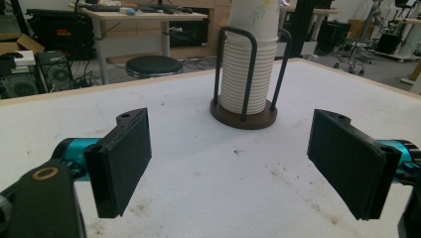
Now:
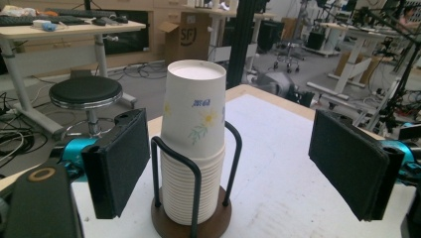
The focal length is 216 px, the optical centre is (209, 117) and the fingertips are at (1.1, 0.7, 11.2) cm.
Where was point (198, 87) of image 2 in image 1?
out of view
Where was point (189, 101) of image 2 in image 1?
out of view
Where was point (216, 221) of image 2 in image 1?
[263, 116]
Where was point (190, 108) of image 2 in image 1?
out of view
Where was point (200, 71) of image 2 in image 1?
out of view
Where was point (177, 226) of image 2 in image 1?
[230, 113]
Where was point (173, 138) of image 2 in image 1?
[237, 21]
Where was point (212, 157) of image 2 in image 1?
[267, 40]
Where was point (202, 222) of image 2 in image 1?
[250, 114]
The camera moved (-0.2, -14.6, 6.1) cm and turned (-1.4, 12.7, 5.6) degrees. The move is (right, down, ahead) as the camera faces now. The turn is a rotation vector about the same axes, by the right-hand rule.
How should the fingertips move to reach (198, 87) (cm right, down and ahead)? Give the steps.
In image 1: out of view, so can't triangulate
Depth by eye ≈ 17.7 cm
Right of the camera = (x - centre x) × depth / focal length = (198 - 209) × 17.7 / 216 = -0.9 cm
Down from the camera = (y - centre y) × depth / focal length = (87 - 117) × 17.7 / 216 = -2.5 cm
Offset = (right, down, depth) - fingertips = (-0.9, -2.5, 17.7) - (1.1, 0.7, 11.2) = (-2.0, -3.2, 6.5) cm
Would closing now pinch that exact spot? no
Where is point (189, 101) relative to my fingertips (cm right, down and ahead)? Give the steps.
In image 1: out of view, so can't triangulate
Depth by eye ≈ 18.3 cm
Right of the camera = (x - centre x) × depth / focal length = (189 - 209) × 18.3 / 216 = -1.7 cm
Down from the camera = (y - centre y) × depth / focal length = (101 - 117) × 18.3 / 216 = -1.4 cm
Offset = (right, down, depth) - fingertips = (-1.7, -1.4, 18.3) - (1.1, 0.7, 11.2) = (-2.8, -2.1, 7.1) cm
Would closing now pinch that exact spot? no
